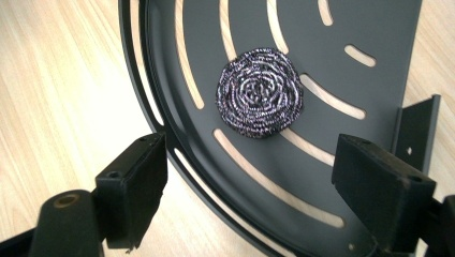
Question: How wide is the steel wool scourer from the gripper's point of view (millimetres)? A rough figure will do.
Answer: 55 millimeters

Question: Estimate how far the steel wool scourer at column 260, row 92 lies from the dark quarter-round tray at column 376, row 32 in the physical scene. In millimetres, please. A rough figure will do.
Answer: 111 millimeters

